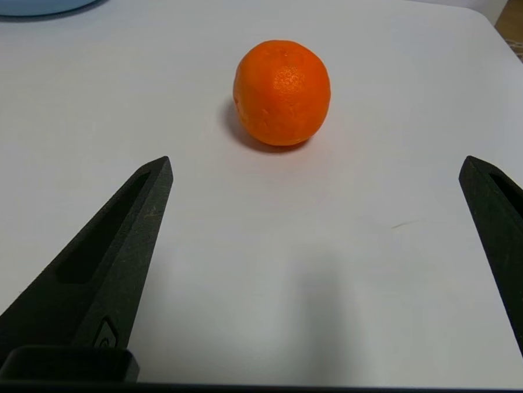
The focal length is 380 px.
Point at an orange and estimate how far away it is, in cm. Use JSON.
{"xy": [282, 92], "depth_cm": 25.6}
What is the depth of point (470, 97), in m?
0.391
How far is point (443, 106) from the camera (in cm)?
37.5
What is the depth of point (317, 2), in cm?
51.8
